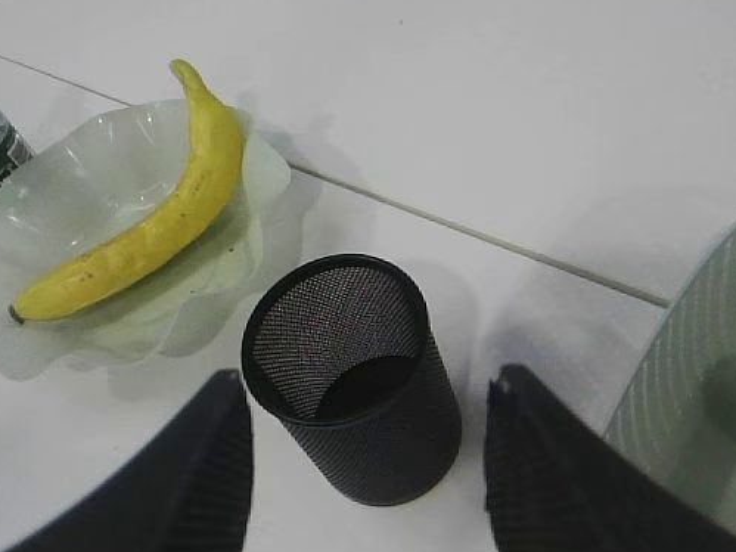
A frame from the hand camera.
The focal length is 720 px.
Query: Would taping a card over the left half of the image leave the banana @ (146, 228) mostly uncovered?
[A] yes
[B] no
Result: B
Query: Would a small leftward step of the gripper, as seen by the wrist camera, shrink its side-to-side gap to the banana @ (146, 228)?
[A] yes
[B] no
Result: A
